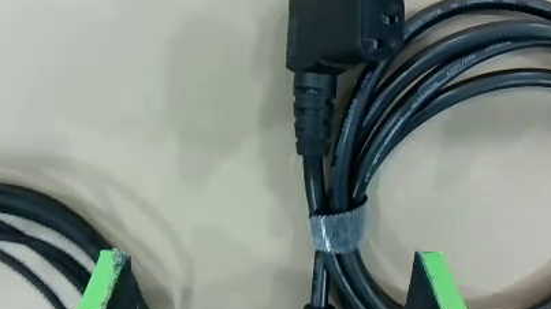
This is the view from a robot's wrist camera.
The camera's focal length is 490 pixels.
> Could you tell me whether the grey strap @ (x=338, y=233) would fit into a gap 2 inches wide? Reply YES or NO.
YES
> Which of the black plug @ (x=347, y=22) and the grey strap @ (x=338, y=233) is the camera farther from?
the grey strap
